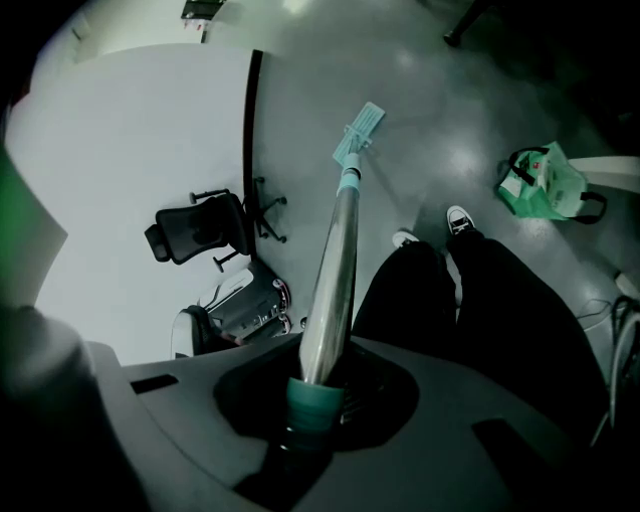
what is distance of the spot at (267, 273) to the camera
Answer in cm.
196.0 cm.

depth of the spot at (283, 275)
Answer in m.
1.817 m.

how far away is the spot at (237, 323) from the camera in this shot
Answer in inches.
59.0 in.

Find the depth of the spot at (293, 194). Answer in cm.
114.1 cm.

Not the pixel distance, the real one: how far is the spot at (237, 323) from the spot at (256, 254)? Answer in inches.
39.1 in.

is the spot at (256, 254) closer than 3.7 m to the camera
Yes.

